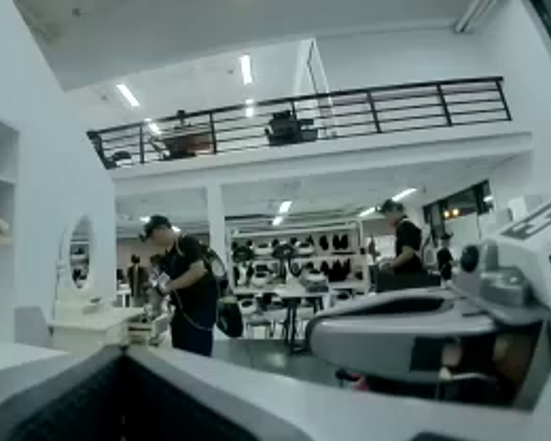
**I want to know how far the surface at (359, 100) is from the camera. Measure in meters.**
4.32 meters.

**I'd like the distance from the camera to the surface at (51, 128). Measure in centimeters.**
178 centimeters.

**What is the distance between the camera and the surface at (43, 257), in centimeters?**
163 centimeters.

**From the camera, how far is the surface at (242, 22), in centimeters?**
425 centimeters.

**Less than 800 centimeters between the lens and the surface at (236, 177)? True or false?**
True.

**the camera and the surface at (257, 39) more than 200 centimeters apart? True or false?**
True.

